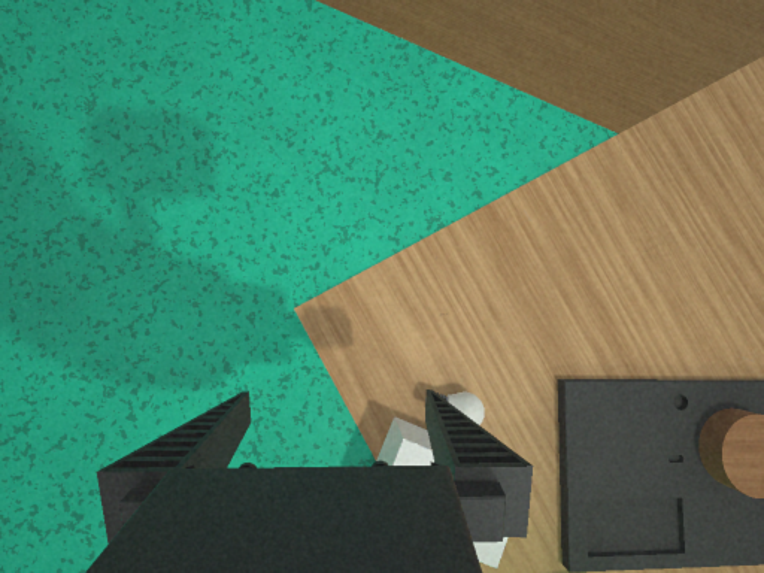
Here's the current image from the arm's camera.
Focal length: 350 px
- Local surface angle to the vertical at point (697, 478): 90°
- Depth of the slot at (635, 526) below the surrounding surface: 4 millimeters
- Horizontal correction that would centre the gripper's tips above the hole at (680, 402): 232 millimeters
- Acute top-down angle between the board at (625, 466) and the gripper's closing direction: 1°
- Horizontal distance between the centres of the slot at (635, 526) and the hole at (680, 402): 88 millimeters
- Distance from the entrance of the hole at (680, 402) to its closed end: 4 millimeters
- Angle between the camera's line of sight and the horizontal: 83°
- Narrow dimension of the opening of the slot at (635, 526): 36 millimeters
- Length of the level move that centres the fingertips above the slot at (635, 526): 217 millimeters
